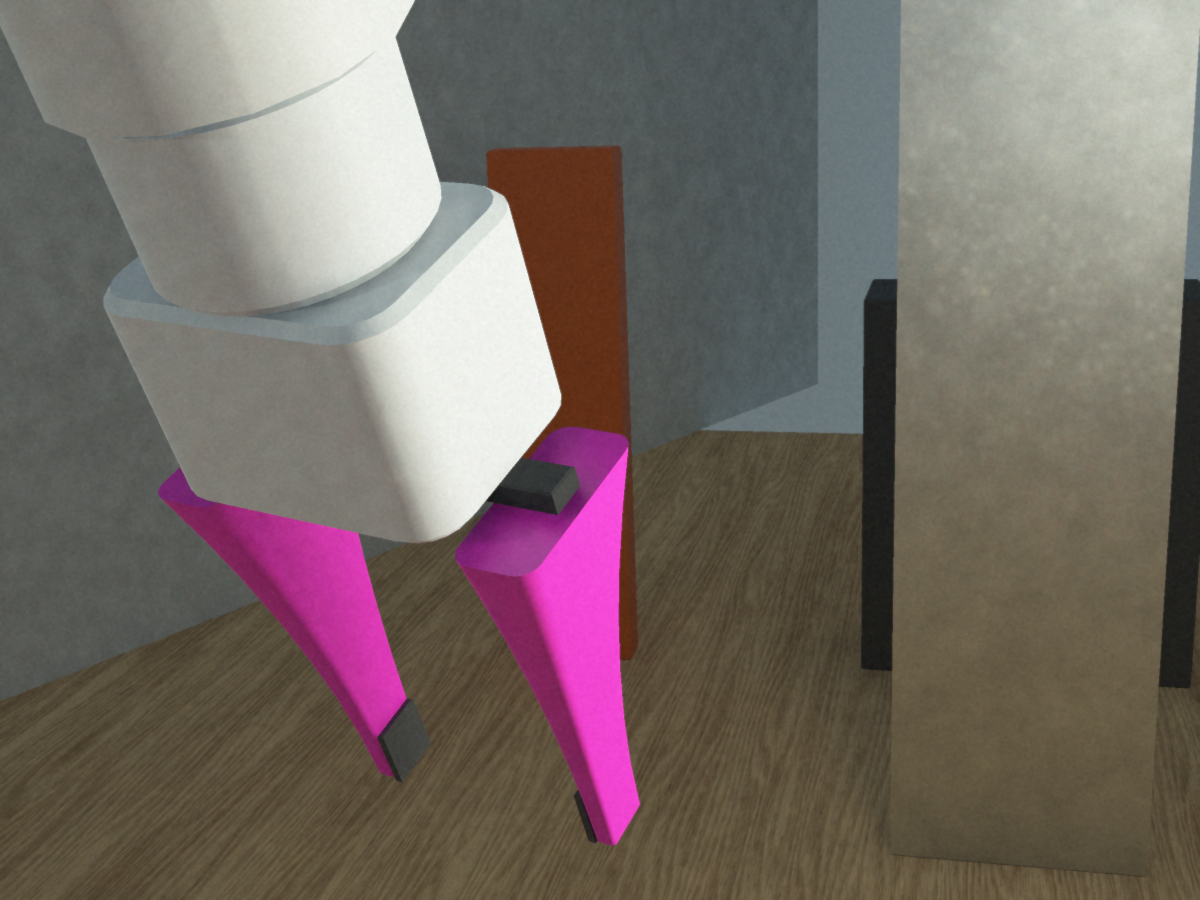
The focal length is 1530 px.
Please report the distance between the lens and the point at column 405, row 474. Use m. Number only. 0.287
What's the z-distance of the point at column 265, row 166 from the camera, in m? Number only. 0.259
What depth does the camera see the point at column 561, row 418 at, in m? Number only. 2.710
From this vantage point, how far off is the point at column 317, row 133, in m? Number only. 0.260
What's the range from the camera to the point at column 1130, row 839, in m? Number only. 2.021
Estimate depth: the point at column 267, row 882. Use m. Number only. 2.105
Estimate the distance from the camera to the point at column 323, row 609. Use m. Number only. 0.372
